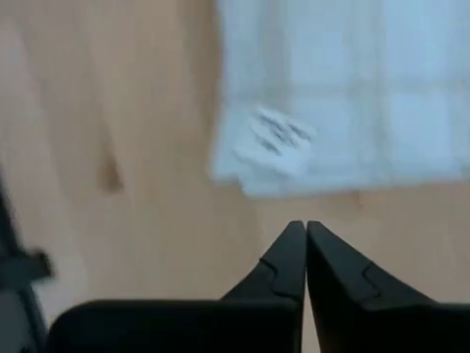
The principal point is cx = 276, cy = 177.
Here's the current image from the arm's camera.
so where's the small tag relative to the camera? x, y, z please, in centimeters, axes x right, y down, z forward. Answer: -0.2, -2.4, 22.0
